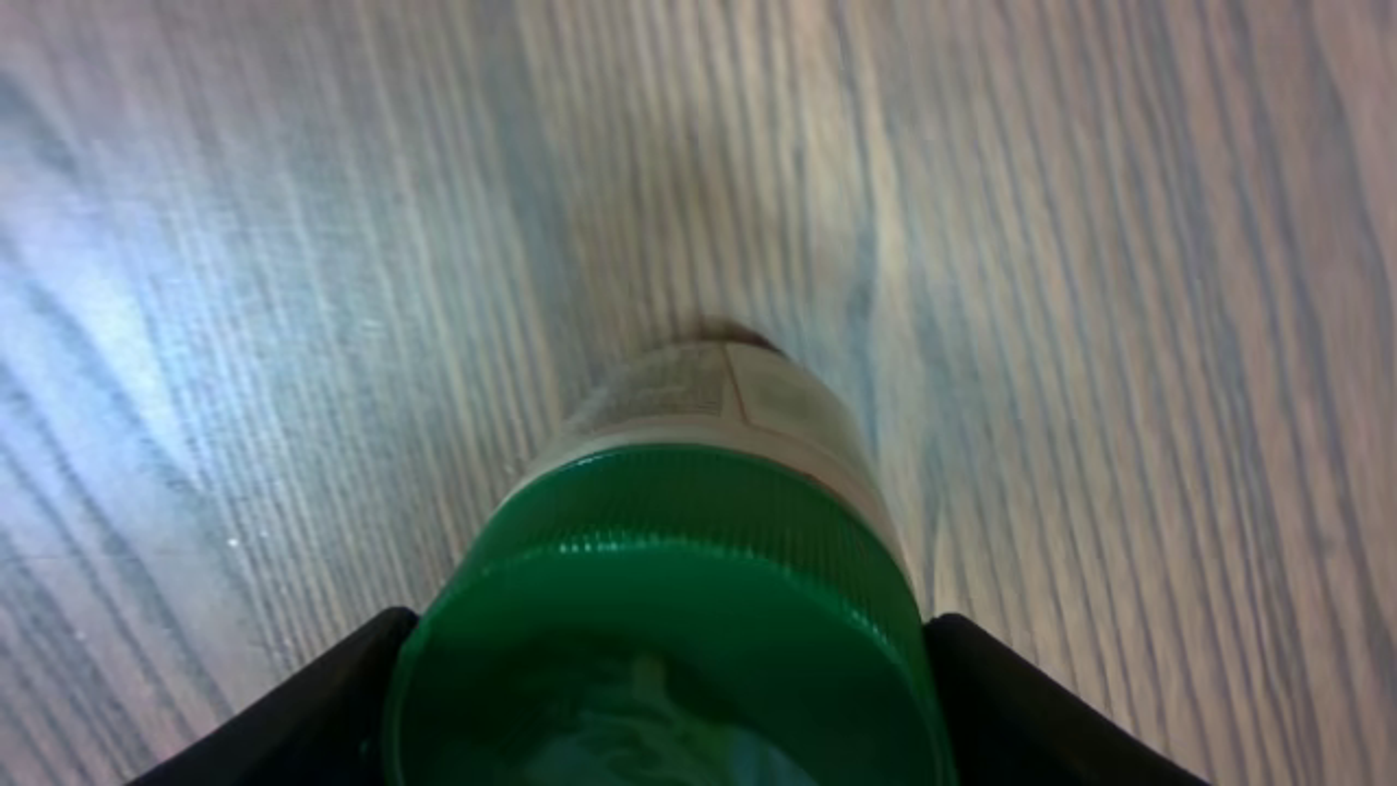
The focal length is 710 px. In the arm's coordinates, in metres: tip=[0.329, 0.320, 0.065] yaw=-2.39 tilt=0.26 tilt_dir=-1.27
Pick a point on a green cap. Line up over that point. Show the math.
Green cap: pixel (677, 549)
Spot straight below the gripper: (690, 650)
Gap right in the picture ≈ -0.004 m
Gap up in the picture ≈ 0.024 m
Picture right, in the arm's axes = (cos(yaw), sin(yaw)) = (cos(-2.39), sin(-2.39)) = (-0.731, -0.683)
Picture up, in the arm's axes = (-sin(yaw), cos(yaw)) = (0.683, -0.731)
Move = gap right × picture right + gap up × picture up = -0.004 × (-0.731, -0.683) + 0.024 × (0.683, -0.731) = (0.019, -0.015) m
New position = tip + move = (0.329, 0.320) + (0.019, -0.015) = (0.348, 0.305) m
Distance to move = √(0.019² + (-0.015)²) = 0.024 m
Already lined up (within 0.02 m)? 0.024 ≥ 0.02, so no
